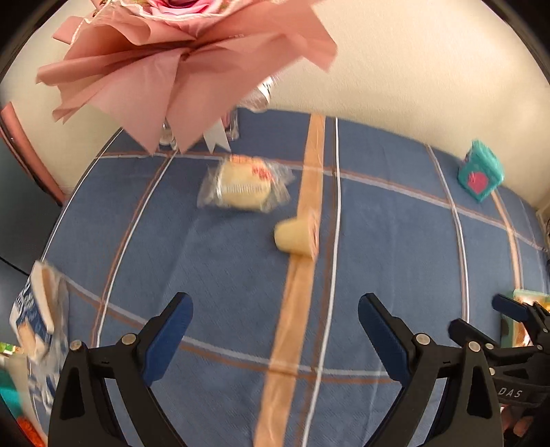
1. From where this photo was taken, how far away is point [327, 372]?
Roughly 6.1 inches.
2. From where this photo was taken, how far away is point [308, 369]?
Roughly 6.2 inches.
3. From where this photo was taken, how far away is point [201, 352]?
Roughly 6.3 inches.
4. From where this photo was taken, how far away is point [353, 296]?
Roughly 7.4 inches.
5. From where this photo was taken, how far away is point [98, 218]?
Roughly 8.7 inches.
